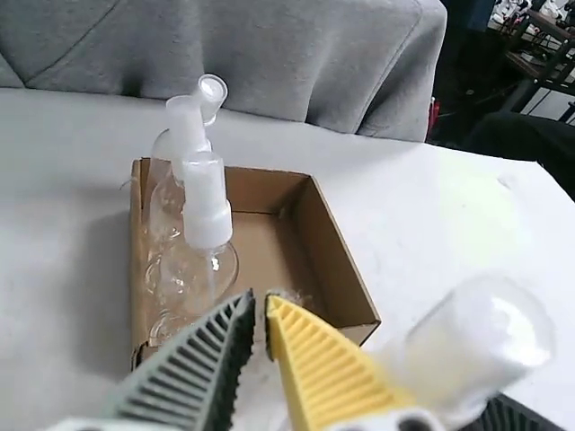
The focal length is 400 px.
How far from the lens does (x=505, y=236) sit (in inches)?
19.51

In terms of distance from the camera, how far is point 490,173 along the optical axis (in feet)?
1.995

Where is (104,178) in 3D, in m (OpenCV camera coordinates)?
(-0.159, -0.033, 0.350)

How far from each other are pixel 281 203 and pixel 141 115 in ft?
0.606

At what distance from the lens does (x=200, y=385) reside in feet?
0.284

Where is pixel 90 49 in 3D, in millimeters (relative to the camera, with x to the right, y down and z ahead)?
(-186, -155, 380)

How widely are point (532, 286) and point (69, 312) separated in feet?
1.451

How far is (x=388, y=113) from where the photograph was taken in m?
0.530

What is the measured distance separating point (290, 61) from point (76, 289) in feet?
0.993

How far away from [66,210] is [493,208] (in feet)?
1.617

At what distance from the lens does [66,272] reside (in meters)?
0.279

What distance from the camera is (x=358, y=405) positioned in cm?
8.4

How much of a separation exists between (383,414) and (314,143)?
44.0cm

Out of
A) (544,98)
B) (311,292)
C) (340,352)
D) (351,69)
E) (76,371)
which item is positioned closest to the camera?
(340,352)

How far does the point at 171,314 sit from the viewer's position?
0.846 feet

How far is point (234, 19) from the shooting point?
38.1 centimetres

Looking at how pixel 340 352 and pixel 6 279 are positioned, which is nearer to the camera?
pixel 340 352

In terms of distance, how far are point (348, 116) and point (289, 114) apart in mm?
77

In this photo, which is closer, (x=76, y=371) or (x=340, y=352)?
(x=340, y=352)

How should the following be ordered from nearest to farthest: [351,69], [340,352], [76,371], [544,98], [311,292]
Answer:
[340,352]
[76,371]
[311,292]
[351,69]
[544,98]

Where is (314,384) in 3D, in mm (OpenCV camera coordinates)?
(6, 37, 90)

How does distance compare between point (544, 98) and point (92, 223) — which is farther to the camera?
point (544, 98)

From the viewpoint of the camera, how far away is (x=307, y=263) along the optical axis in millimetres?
339
